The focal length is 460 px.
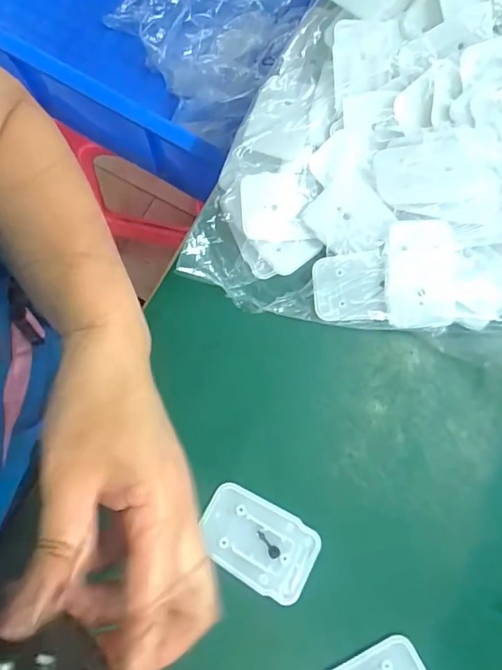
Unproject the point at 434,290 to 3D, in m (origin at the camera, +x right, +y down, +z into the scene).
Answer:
(0.119, -0.030, 0.305)

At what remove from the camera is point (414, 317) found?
306mm

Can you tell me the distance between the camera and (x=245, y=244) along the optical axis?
301mm

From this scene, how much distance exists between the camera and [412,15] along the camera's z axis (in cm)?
30.9

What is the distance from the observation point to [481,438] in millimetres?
312

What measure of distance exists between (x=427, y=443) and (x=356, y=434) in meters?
0.045

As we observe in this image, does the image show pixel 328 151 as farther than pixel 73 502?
Yes

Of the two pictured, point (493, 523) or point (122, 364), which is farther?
point (493, 523)

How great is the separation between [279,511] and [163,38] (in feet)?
1.861

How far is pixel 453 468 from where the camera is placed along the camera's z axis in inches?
12.07

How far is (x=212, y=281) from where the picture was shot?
0.301 metres

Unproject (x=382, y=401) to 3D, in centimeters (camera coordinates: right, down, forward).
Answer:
(8.5, 4.2, 31.3)

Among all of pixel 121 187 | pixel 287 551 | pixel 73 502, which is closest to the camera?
pixel 73 502

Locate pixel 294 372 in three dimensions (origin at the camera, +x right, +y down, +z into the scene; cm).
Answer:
(2.9, 2.4, 31.5)

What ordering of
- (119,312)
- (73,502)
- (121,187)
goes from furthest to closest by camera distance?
(121,187) > (119,312) > (73,502)

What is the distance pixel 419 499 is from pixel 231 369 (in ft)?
0.465

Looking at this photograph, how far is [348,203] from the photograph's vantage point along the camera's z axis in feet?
0.982

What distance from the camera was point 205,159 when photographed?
0.457 metres

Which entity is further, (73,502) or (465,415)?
(465,415)

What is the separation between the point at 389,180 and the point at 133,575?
0.864 ft

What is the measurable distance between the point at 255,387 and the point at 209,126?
362 millimetres

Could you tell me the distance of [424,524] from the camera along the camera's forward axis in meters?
0.300

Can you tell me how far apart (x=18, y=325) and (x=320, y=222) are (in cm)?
21.0
